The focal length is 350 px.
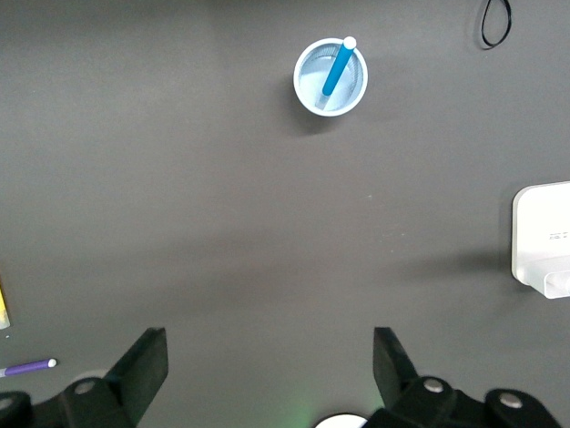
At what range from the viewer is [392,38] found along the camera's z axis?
1.663 feet

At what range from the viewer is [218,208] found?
576mm

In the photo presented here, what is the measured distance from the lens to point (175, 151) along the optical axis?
0.555 m

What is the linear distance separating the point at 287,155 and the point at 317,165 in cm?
5.0

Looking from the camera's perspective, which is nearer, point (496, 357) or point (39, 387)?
point (496, 357)

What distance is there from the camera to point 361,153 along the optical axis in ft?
1.802

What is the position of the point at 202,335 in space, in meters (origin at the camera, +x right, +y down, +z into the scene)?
(-0.150, 0.221, 0.637)

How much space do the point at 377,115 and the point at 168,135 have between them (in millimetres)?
323

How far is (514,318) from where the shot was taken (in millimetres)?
614

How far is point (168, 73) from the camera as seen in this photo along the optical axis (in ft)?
1.724

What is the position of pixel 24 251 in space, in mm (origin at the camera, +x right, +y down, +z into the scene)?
(-450, 65, 604)

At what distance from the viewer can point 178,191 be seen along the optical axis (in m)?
0.571

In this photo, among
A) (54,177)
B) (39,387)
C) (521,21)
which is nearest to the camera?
(521,21)

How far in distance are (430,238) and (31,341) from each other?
0.742 m

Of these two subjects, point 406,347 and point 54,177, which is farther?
point 406,347

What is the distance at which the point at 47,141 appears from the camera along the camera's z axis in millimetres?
555

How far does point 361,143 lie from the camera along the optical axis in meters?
0.545

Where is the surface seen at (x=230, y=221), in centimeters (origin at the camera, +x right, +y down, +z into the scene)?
(-8.9, 1.3, 58.2)

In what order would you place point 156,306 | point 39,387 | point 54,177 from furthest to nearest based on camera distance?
1. point 39,387
2. point 156,306
3. point 54,177

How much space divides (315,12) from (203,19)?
16.1 centimetres

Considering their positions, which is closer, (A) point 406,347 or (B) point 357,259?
(B) point 357,259

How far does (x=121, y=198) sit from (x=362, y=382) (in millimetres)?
541

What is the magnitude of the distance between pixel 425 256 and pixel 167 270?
440mm
